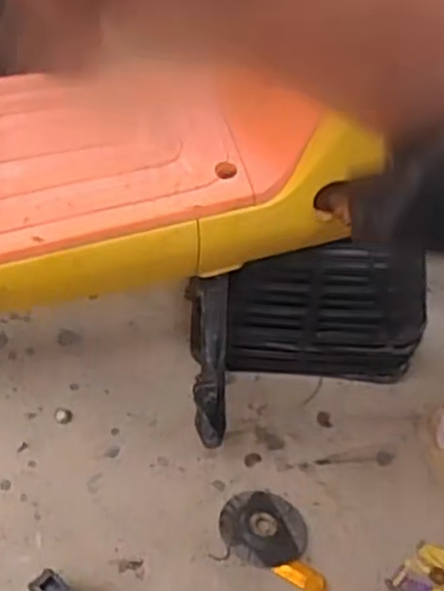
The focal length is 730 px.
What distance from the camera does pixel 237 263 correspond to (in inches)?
29.45

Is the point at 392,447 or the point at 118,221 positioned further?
the point at 392,447

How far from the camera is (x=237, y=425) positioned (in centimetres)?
86.3

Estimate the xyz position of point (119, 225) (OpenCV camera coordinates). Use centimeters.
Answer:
(-9.4, -6.3, 65.1)

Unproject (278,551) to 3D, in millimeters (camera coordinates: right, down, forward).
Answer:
(56, 264, 752)

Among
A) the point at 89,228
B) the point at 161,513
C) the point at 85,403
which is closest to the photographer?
the point at 89,228

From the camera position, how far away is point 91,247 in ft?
2.108

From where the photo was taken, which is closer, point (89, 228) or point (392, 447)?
point (89, 228)

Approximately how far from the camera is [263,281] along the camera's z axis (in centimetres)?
81.8

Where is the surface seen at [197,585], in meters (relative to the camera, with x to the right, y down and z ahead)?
(-0.025, 0.292, 0.724)

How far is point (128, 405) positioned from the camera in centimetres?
86.7

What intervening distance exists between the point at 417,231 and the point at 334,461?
613 millimetres

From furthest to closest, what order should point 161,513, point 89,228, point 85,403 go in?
point 85,403, point 161,513, point 89,228

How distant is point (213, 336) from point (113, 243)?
0.186 metres

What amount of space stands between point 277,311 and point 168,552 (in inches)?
11.45

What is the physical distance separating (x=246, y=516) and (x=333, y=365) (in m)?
0.232

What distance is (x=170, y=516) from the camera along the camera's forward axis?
77.2 cm

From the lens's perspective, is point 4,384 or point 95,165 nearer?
point 95,165

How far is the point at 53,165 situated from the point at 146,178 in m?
0.090

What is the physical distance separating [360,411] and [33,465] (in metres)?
0.397

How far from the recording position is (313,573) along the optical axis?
745 millimetres

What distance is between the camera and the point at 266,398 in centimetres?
90.3

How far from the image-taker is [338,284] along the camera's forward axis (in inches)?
32.42
